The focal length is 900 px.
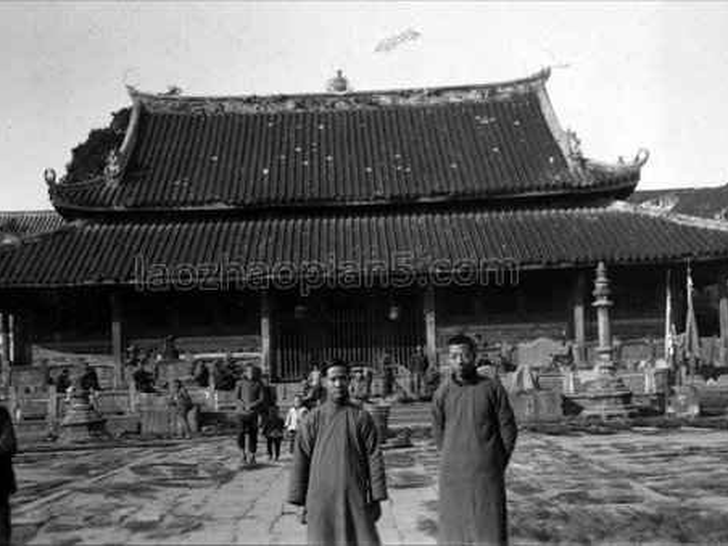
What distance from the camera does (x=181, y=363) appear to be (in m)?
23.4

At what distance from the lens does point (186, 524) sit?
343 inches

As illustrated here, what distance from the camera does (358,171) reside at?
2717 cm

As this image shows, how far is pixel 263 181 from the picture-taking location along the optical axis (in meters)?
26.9

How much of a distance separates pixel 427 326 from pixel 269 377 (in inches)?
175

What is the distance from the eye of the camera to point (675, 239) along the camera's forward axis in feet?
77.6

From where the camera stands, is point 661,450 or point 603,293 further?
point 603,293

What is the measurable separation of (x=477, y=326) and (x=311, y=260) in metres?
5.08

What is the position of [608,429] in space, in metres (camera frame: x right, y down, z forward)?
(4.48, 2.87, 16.67)

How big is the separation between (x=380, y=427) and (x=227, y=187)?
12896 millimetres

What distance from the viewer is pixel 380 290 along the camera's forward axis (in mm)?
25057

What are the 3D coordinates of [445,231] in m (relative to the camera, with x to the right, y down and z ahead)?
(2.25, -1.16, 25.02)

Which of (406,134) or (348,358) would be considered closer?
(348,358)

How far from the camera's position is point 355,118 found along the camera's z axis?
99.5 ft

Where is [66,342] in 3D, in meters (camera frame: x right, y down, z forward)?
(-8.30, 1.93, 24.72)

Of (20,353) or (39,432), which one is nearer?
(39,432)

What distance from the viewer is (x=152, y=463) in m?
14.1

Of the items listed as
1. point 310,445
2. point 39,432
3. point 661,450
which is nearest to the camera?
point 310,445

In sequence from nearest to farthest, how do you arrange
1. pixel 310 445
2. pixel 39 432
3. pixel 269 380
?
pixel 310 445 → pixel 39 432 → pixel 269 380

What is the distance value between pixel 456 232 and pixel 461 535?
61.4 feet

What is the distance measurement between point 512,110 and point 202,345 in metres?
13.0

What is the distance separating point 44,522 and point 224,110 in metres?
23.4

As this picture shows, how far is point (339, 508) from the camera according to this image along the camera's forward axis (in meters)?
6.20
